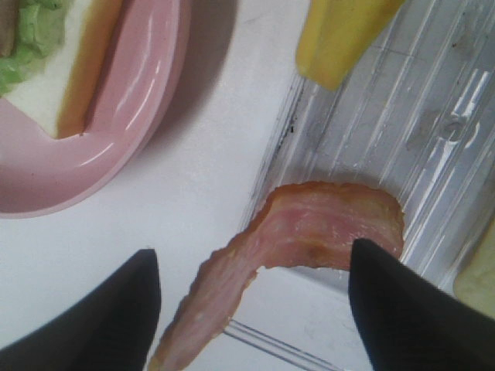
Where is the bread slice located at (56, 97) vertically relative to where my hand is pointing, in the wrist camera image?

up by 4.1 cm

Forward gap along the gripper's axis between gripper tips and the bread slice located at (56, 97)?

around 7.4 cm

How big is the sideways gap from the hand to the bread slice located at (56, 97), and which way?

left by 8.4 cm

